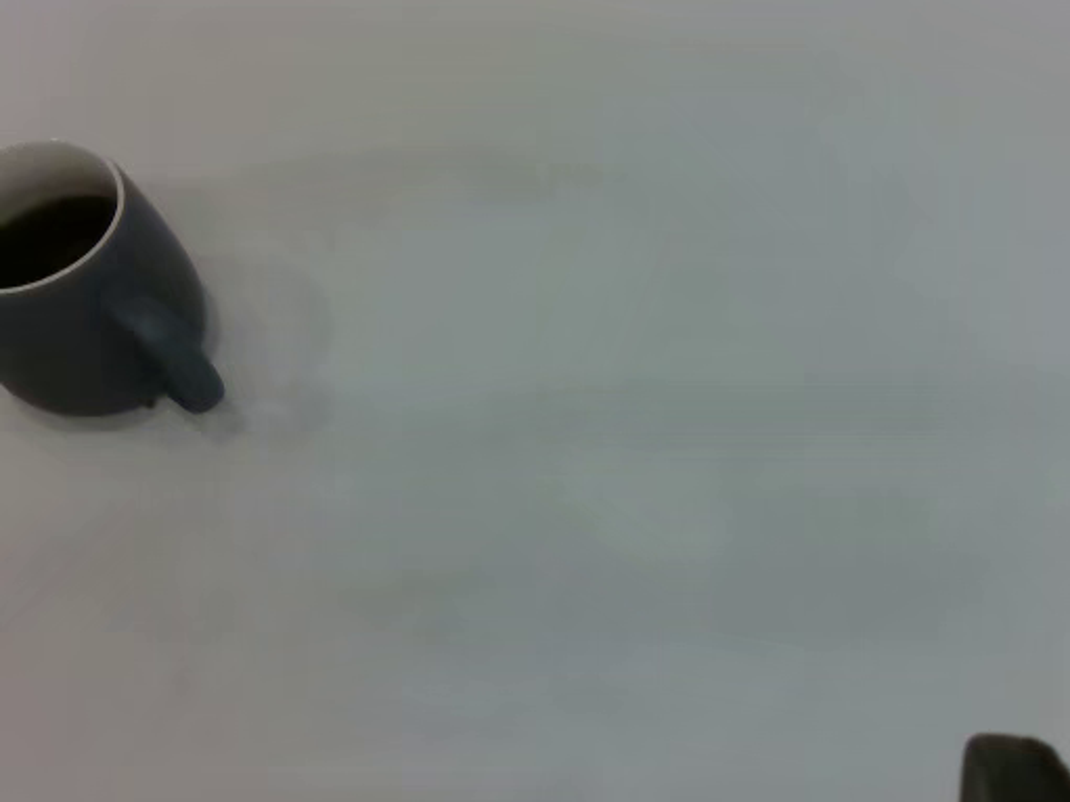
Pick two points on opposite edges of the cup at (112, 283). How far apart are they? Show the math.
Real span ~ 10.6 cm
Edges: (112, 164), (112, 415)
Span in the image = 415 - 164 = 251 px
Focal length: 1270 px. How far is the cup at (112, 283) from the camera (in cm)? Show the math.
Distance = focal length * real span / span in the image = 1270 * 10.6 / 251 = 53.6 cm
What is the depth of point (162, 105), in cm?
64.7
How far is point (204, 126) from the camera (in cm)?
64.1
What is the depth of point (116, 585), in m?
0.516
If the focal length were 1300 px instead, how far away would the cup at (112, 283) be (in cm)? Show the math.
Distance = focal length * real span / span in the image = 1300 * 10.6 / 251 = 54.9 cm
